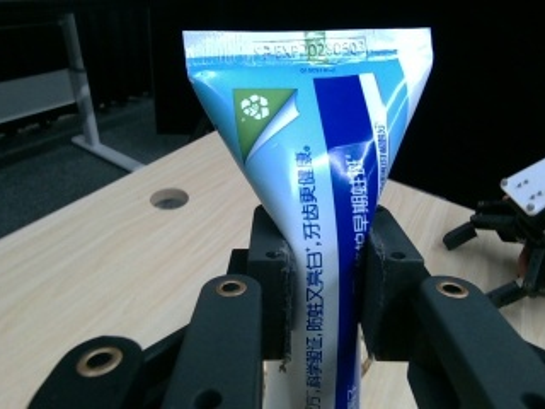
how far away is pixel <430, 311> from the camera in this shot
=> Approx. 2.6 inches.
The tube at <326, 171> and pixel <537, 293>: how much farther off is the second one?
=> Approx. 10.8 inches.
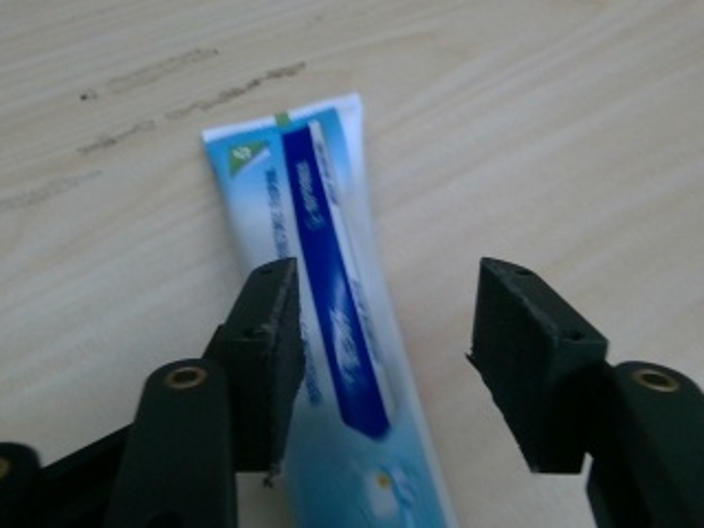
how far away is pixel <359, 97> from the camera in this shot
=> Approx. 7.6 inches.
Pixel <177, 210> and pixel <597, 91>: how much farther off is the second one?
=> Approx. 1.5 inches.
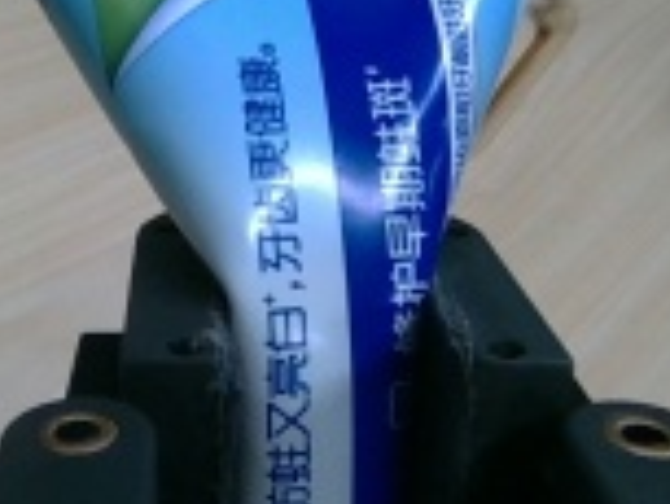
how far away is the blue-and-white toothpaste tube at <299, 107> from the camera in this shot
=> Approx. 3.3 inches.
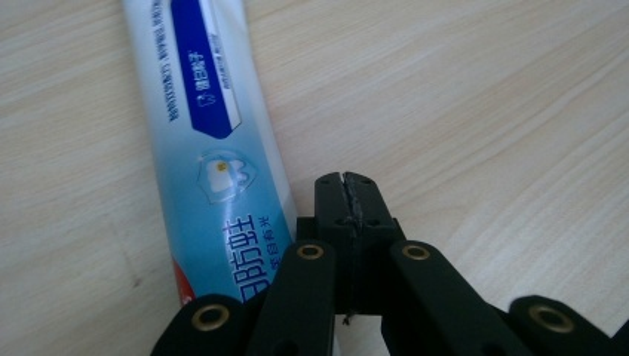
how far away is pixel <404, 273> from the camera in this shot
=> Approx. 2.5 inches.
